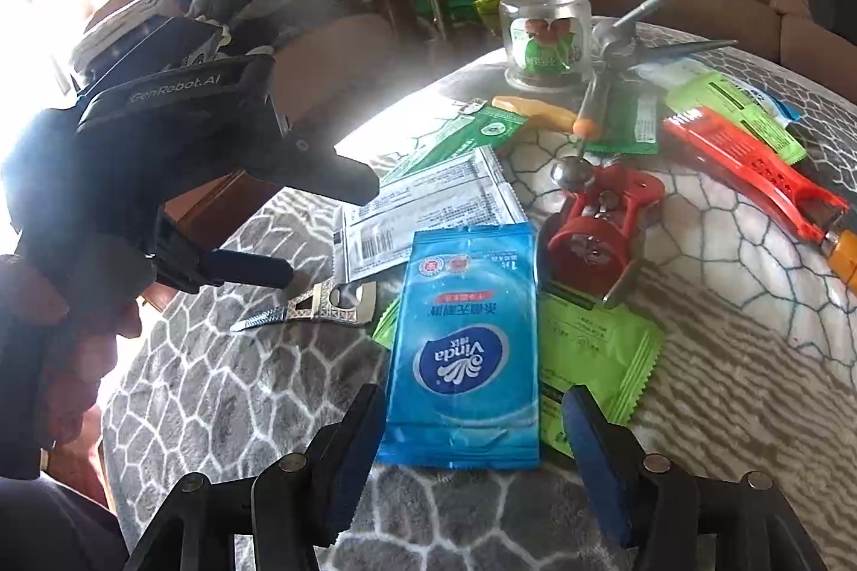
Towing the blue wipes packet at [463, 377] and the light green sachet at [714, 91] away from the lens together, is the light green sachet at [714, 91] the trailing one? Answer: No.
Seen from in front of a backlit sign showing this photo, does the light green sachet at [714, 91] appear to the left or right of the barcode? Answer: Right.
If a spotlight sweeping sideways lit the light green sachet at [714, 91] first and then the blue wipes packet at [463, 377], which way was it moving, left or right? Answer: Left.
